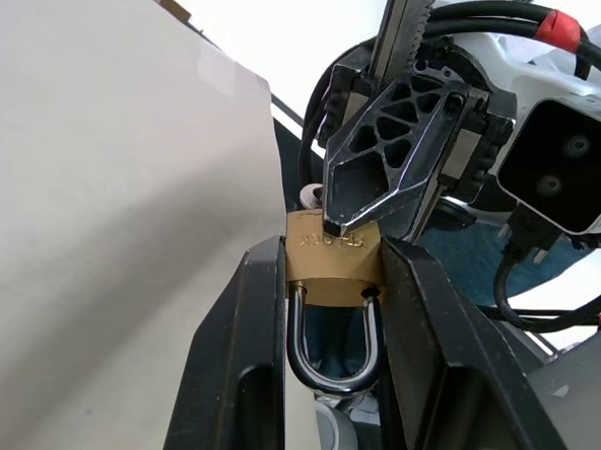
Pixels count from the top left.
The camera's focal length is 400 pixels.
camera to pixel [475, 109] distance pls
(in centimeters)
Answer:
13
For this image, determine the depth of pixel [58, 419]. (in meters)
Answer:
0.17
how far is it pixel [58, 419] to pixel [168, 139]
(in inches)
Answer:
10
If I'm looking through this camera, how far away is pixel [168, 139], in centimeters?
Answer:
36
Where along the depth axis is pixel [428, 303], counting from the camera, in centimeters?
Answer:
7
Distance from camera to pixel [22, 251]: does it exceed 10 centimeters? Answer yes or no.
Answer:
Yes
